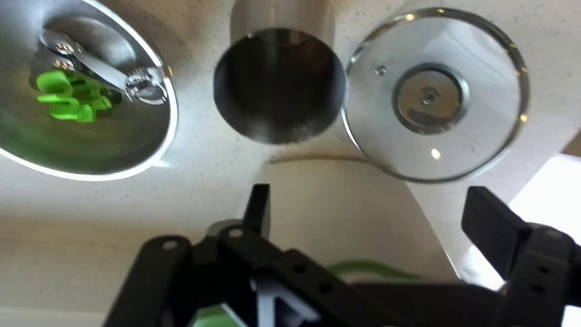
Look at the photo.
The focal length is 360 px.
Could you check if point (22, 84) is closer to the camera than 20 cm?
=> no
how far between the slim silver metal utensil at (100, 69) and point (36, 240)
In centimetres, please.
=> approximately 39.1 cm
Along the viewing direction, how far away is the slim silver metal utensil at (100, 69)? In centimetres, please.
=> approximately 32.2 cm
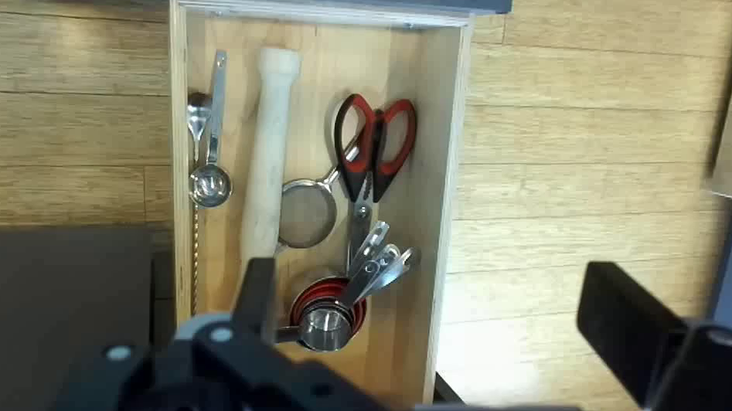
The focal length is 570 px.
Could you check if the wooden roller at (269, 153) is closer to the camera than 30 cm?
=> no
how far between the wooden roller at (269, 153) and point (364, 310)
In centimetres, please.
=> approximately 22.7 cm
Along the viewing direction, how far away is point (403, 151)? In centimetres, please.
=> approximately 65.5 cm
